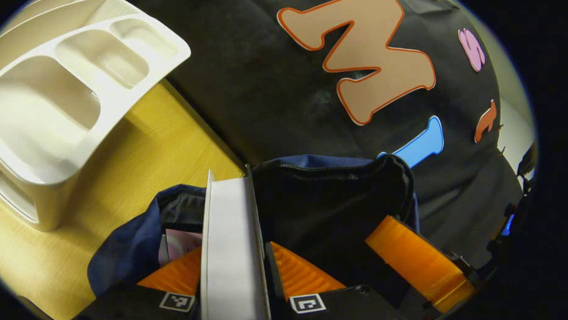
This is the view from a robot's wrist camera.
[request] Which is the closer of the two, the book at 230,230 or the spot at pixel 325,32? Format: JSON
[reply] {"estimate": "book at 230,230"}
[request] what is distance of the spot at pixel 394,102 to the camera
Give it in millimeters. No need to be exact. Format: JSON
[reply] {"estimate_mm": 387}
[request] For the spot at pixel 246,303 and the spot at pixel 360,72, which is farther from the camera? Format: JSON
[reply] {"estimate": "spot at pixel 360,72"}
